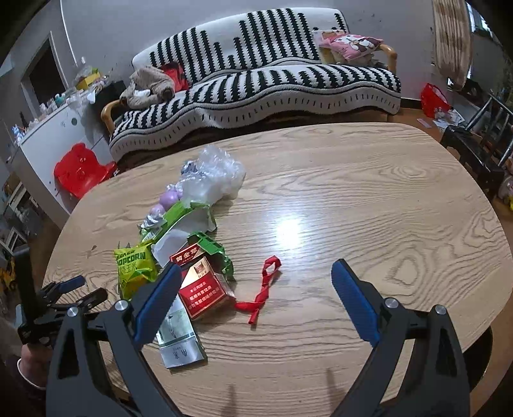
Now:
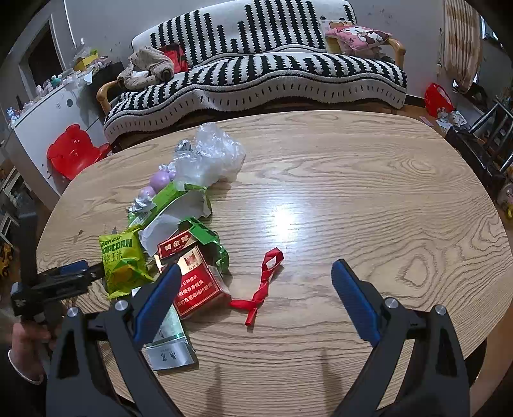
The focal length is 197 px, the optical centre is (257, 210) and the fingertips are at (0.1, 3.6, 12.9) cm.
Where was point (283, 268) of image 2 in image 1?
[281, 273]
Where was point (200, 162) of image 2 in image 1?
[204, 182]
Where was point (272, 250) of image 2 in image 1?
[271, 257]
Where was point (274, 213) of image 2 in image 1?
[273, 225]
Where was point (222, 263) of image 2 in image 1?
[227, 271]
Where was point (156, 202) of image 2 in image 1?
[167, 218]
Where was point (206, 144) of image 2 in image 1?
[208, 165]
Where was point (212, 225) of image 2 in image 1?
[217, 238]
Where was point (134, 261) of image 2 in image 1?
[147, 272]
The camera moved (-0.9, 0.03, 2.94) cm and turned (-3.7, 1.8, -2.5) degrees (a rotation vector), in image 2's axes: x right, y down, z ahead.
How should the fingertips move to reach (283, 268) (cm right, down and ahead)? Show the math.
In image 1: (281, 273)
Lens distortion: small
With the camera's turn undone = (281, 273) rotated by (3.7, -1.8, 2.5) degrees = (272, 260)
Shift in x = 272 - 283 = -11 px
Pixels from centre = 272 - 257 = 15 px
Depth = (focal length * move right - pixels from centre * move ahead) / shift = (197 * (-0.9) - 15 * 2.94) / (-11) = (-177.3 - 44.1) / (-11) = -221.4 / (-11) = 20.1 cm
Right of the camera ≈ 2.7 cm
Down from the camera ≈ 6.2 cm
Offset = (right, down, depth) - fingertips = (2.7, 6.2, 20.1) - (0.1, 3.6, 12.9) = (2.6, 2.6, 7.2) cm
Between the fingers? no
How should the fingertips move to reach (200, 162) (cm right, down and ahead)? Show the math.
In image 1: (204, 182)
Lens distortion: small
With the camera's turn undone = (204, 182) rotated by (3.7, -1.8, 2.5) degrees = (198, 166)
Shift in y = 166 - 162 = 4 px, too small to triangulate
Depth by eye ≈ 24.2 cm
Right of the camera ≈ -7.3 cm
Down from the camera ≈ -6.2 cm
Offset = (right, down, depth) - fingertips = (-7.3, -6.2, 24.2) - (0.1, 3.6, 12.9) = (-7.4, -9.8, 11.3) cm
Between the fingers? no
